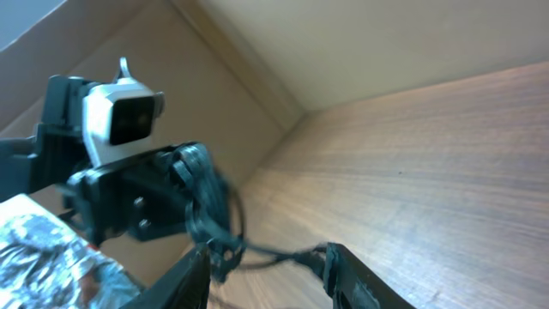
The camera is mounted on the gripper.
If I'm looking through this camera, how far away is the spot at pixel (377, 175)?

479 mm

depth of the spot at pixel (546, 190)

276 mm

Would you say the spot at pixel (176, 111) is behind the spot at pixel (149, 196), depth-wise, from the camera's view? (yes/no)

yes

